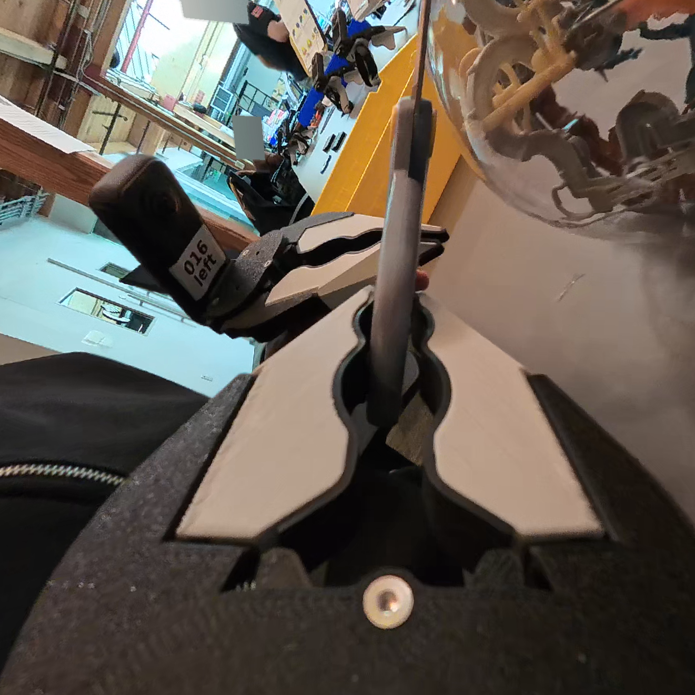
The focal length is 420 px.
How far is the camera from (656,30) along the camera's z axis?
0.357ft

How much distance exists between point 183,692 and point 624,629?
0.051 metres

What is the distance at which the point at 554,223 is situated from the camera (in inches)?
7.94

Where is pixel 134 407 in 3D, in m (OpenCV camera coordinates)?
(-0.143, 0.040, 0.319)

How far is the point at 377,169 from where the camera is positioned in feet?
1.541

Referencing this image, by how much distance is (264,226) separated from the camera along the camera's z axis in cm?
235.0

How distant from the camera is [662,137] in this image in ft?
0.429

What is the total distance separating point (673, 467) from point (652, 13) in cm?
17.5

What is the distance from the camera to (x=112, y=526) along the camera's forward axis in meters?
0.071

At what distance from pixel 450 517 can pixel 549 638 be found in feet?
0.081

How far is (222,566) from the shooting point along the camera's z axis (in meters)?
0.064

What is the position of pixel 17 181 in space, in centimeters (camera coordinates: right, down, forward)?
(-372.0, -194.1, 540.7)

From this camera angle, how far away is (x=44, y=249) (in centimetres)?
523.1

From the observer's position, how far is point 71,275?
506.4 centimetres

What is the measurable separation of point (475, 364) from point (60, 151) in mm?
2048

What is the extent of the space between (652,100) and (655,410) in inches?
5.52

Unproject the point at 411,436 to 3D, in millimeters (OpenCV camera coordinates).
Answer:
(99, 127, 610)

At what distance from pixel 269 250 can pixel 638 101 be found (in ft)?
0.690
